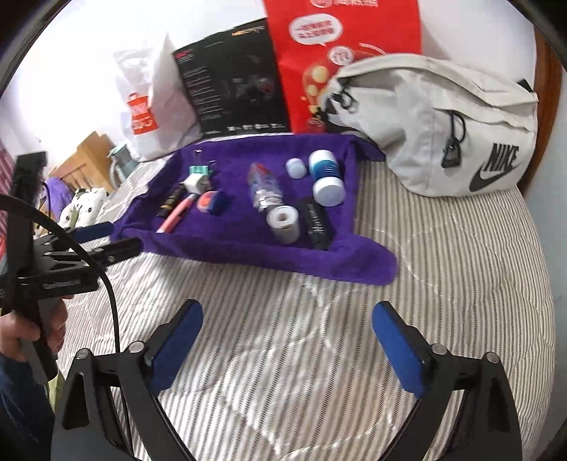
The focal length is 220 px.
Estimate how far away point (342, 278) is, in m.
0.20
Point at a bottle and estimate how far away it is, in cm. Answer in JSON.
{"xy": [266, 195], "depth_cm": 24.4}
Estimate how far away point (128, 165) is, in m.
0.50
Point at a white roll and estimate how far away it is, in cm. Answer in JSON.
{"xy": [282, 220], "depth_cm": 23.1}
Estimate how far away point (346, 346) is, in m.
0.17
